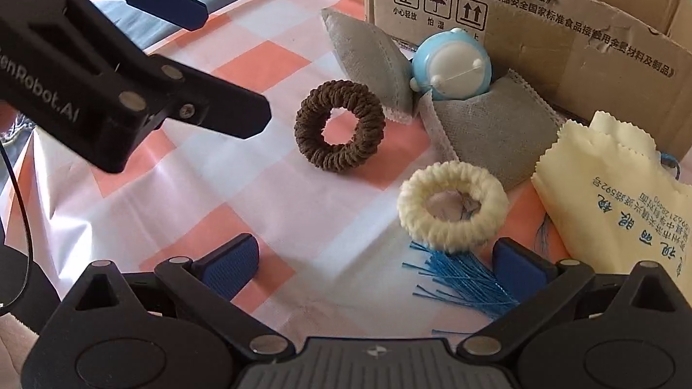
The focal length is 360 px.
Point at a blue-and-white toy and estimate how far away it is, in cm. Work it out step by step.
Position in the image: (452, 66)
Edge pixels: (411, 64), (491, 64)
Apparent size = 491 - 411 = 80 px
True size ~ 4.4 cm
Distance = focal length * true size / apparent size = 360 * 4.4 / 80 = 19.8 cm
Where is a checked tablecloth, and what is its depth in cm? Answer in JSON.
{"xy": [195, 192], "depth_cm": 16.8}
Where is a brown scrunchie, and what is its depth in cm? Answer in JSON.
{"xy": [340, 127], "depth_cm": 20.2}
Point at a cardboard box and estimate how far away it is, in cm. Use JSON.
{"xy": [608, 66], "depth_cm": 17.0}
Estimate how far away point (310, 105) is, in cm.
16.9
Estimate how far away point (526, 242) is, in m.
0.153
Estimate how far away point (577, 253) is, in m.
0.143
